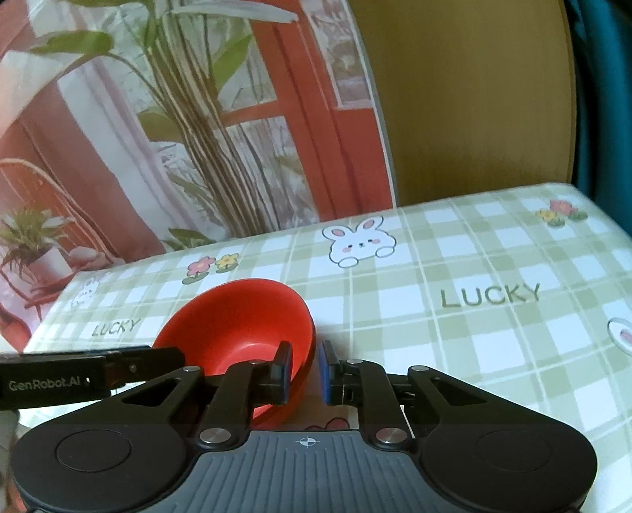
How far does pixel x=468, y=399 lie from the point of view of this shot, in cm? Estimated at 6.7 cm.
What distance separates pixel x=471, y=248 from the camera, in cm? 27.4 cm.
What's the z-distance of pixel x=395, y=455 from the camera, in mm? Its depth is about 48 mm.
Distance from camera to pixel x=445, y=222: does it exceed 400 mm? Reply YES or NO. NO
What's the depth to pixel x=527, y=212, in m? About 0.296 m.
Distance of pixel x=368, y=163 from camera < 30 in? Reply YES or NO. YES
